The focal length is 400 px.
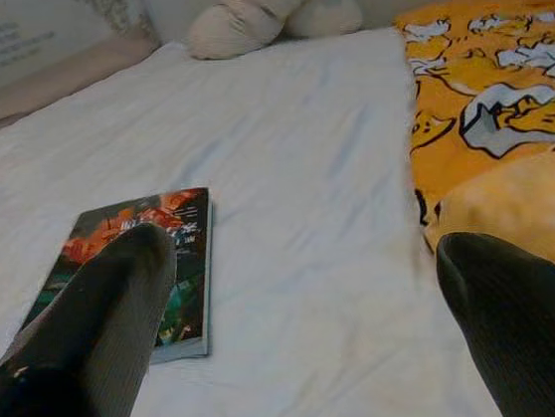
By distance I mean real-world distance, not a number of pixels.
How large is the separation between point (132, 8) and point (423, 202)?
3.933ft

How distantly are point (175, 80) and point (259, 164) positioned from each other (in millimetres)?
510

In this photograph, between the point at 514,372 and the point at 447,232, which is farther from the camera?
the point at 447,232

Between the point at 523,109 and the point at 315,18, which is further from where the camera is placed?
the point at 315,18

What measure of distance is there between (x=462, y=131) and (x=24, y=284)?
1.531 feet

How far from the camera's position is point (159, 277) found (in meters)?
0.091

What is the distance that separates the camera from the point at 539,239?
23.8 centimetres

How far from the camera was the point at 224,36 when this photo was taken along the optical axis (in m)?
1.019

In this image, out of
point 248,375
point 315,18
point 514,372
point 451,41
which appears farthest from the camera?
point 315,18

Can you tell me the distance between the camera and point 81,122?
76.3cm

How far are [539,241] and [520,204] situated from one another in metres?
0.025

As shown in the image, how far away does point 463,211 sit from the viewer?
0.268 meters

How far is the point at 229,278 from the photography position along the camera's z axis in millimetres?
330

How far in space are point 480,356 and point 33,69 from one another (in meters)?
1.084

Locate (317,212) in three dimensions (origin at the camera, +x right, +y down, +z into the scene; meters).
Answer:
(0.038, 0.004, 0.390)

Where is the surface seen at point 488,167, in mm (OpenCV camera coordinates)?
(197, -38, 378)

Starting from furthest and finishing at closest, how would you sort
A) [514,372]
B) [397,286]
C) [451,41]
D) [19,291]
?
1. [451,41]
2. [19,291]
3. [397,286]
4. [514,372]

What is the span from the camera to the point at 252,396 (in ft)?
0.785

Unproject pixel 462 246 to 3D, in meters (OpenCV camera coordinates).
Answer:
(0.043, 0.009, 0.094)

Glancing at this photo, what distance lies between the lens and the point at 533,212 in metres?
0.245

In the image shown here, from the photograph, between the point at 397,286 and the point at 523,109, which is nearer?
the point at 397,286

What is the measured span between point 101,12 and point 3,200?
813 mm

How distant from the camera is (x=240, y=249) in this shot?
14.14 inches
